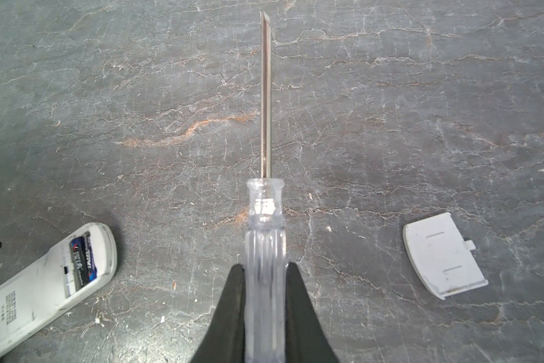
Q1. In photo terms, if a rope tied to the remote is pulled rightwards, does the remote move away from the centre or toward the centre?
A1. Toward the centre

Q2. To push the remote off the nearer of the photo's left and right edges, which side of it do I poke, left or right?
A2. Right

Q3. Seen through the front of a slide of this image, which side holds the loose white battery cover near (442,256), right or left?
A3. Right

